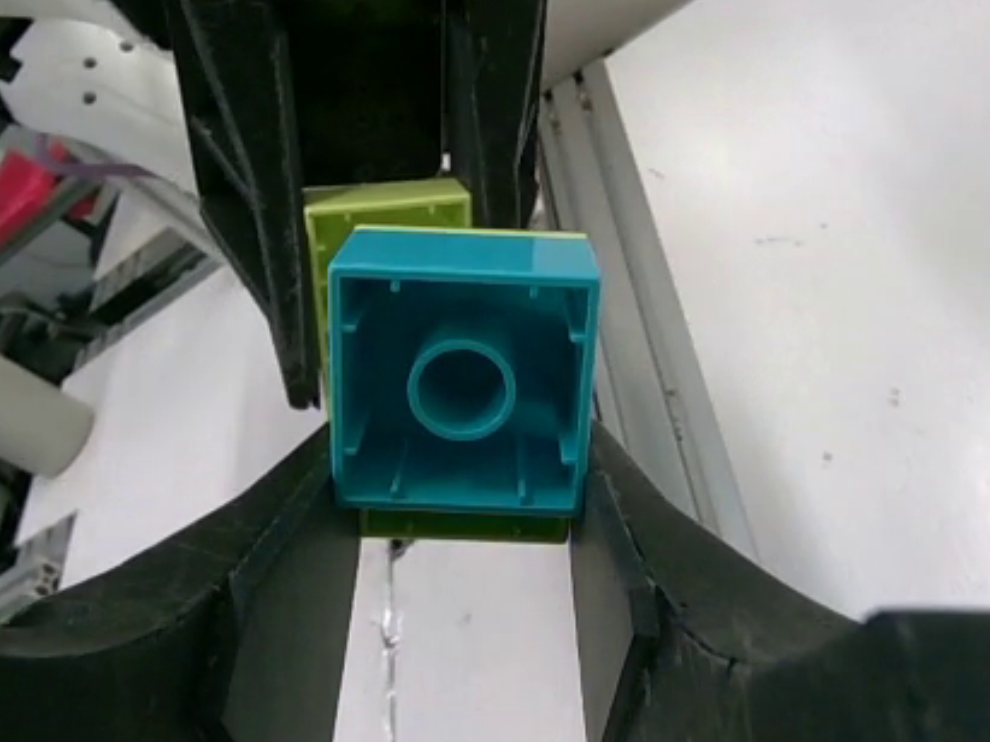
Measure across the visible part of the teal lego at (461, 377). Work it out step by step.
Real size ≈ 3.5 cm
Edge pixels: (456, 510), (467, 231)
Size in pixels = √((467 − 456)² + (510 − 231)²) = 279 px
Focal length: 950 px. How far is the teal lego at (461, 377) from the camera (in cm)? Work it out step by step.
Depth = focal length × real size ÷ size in pixels = 950 × 3.5 ÷ 279 = 11.9 cm
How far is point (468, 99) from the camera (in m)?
0.191
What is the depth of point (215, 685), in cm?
7.2
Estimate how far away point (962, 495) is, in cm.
38.7
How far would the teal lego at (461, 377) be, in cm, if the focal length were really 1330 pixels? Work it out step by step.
Depth = focal length × real size ÷ size in pixels = 1330 × 3.5 ÷ 279 = 16.7 cm
